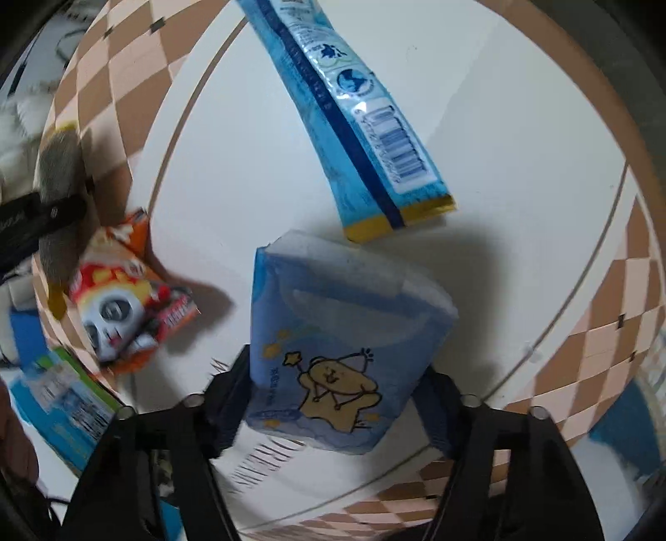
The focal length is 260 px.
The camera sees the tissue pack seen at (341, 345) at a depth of 7.8 centimeters.
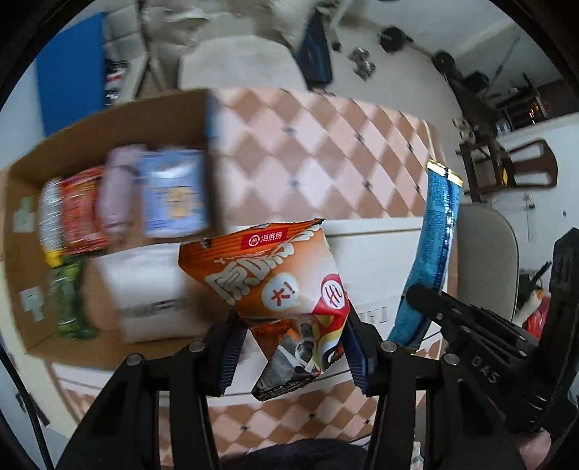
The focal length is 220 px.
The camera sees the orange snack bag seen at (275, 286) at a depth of 8.6 centimeters.
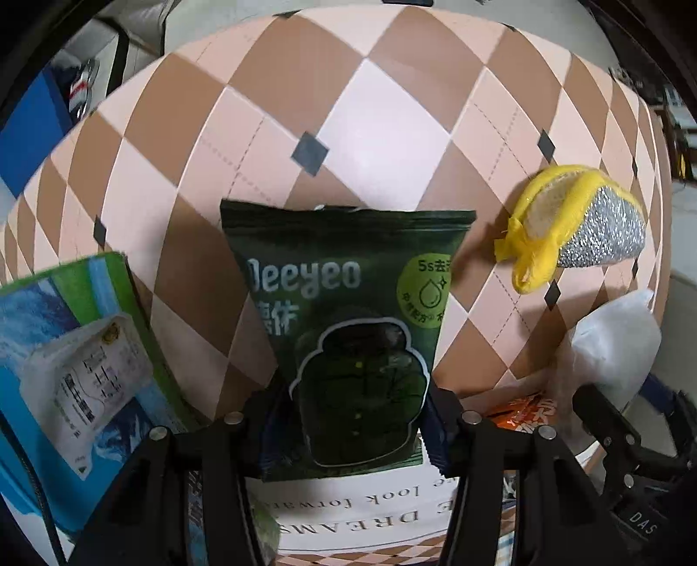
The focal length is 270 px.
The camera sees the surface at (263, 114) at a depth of 9.7 centimeters.
